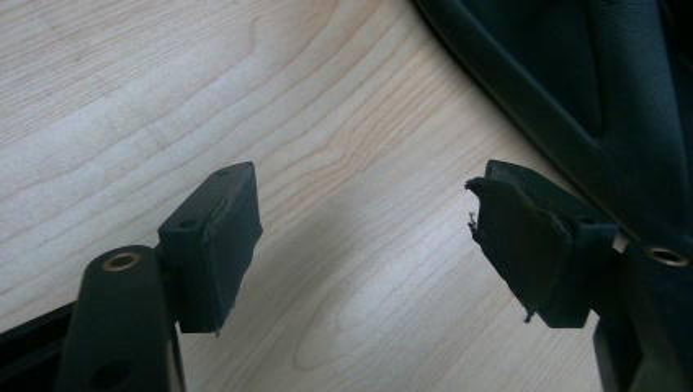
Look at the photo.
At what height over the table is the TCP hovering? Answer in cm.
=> 5
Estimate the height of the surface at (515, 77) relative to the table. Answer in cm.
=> 2
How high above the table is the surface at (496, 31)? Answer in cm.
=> 2
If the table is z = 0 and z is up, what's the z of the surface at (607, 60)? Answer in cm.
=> 3
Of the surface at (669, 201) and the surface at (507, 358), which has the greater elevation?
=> surface at (669, 201)
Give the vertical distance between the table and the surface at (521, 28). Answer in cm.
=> 2
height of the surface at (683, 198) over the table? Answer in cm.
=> 3
